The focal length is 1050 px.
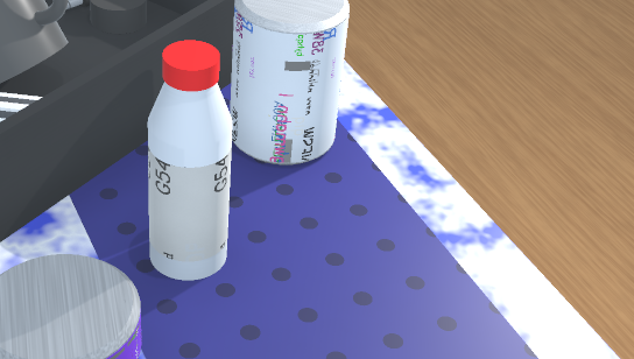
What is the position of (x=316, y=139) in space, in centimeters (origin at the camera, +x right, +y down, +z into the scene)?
(0.0, -2.7, 70.5)

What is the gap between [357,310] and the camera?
0.612 metres

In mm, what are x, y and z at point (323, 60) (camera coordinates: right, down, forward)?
(4, -76, 666)

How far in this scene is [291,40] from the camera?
25.52 inches

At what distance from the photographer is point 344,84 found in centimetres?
79.9

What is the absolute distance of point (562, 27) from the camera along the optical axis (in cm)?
243.3

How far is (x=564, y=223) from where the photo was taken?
1872 mm

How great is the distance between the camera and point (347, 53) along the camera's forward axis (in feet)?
7.430

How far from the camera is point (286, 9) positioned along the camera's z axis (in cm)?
65.9

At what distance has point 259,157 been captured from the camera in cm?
70.9

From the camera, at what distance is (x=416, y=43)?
232.0 centimetres

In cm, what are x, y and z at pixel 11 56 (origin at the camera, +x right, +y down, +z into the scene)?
(-20.3, -8.2, 69.6)
